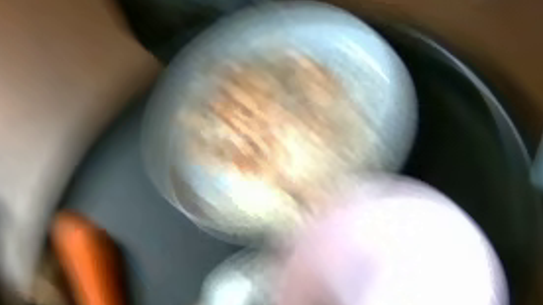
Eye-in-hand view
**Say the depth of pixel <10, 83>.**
63.9cm

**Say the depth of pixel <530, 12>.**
47.3cm

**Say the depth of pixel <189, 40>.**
55.8cm

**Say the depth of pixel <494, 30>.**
47.6cm

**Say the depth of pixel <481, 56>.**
46.8cm

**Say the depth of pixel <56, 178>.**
53.7cm

